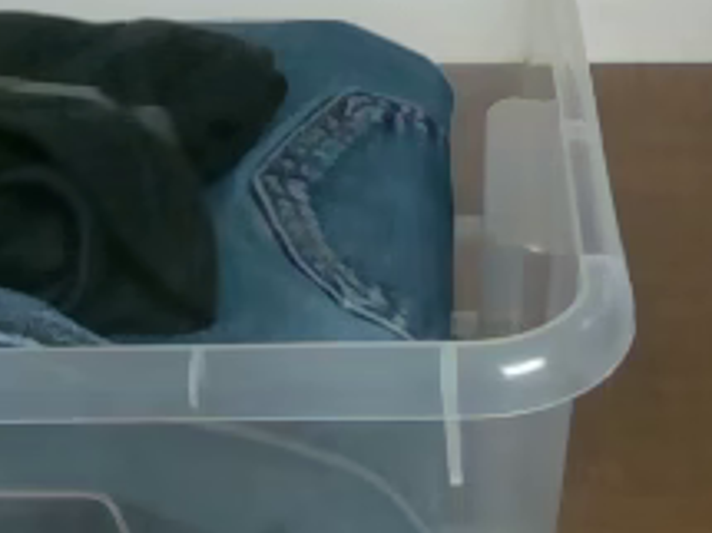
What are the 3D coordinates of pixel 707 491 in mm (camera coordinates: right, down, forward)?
(108, 69, 328)

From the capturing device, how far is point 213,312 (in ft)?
0.853

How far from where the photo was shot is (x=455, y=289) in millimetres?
360

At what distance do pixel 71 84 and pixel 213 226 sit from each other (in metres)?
0.072

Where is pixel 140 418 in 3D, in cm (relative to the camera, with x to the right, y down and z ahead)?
(-3.5, 2.5, 18.5)

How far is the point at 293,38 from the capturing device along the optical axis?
0.391 m

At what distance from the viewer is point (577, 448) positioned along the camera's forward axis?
1.146 feet

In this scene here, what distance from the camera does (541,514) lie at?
0.712ft

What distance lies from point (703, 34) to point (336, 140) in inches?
13.07

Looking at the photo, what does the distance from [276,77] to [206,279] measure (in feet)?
0.369

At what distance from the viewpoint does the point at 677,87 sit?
1.878 ft

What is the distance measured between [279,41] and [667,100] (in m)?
0.257

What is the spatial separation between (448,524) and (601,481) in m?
0.137

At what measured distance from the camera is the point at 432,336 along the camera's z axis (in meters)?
0.293

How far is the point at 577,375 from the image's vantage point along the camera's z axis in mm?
179

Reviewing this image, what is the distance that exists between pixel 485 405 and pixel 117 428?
71 millimetres

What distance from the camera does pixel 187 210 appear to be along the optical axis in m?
0.262

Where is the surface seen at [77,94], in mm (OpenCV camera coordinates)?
(-73, -46, 286)
